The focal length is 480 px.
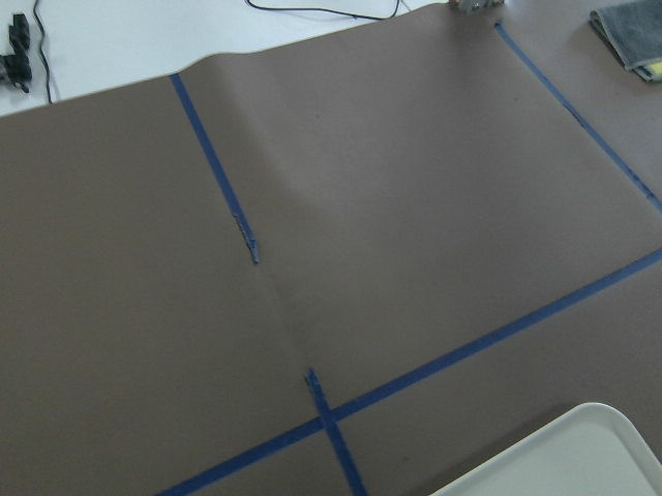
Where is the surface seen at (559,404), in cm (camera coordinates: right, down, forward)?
(15.4, 10.4, 32.5)

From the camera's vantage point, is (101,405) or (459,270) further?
(459,270)

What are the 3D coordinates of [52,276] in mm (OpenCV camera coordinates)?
(-189, 17, 326)

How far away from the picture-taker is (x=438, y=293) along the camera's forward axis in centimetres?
34.9

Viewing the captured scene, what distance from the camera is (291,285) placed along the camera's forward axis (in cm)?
34.0

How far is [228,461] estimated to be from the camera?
11.46 inches

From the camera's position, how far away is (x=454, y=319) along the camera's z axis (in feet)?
1.125

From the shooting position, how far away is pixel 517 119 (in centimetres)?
42.9

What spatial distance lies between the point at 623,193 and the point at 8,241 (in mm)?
477

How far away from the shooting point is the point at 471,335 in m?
0.340

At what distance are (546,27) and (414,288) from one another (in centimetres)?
34.4

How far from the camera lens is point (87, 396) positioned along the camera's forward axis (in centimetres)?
30.0

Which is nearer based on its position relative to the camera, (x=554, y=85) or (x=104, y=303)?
(x=104, y=303)

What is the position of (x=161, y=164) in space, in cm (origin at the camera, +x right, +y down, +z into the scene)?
(-13.0, -6.6, 36.9)

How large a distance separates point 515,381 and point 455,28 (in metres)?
0.347

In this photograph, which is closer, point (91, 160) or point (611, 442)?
point (611, 442)

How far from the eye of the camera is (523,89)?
17.59 inches

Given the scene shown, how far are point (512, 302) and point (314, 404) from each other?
16.2cm

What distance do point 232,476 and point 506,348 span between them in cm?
20.0

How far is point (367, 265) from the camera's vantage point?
35.1 centimetres

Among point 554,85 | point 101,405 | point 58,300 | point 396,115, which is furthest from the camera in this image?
point 554,85

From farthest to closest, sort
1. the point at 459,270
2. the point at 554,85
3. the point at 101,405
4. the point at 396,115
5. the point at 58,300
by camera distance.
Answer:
the point at 554,85 → the point at 396,115 → the point at 459,270 → the point at 58,300 → the point at 101,405

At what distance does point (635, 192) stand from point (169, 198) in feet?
1.253
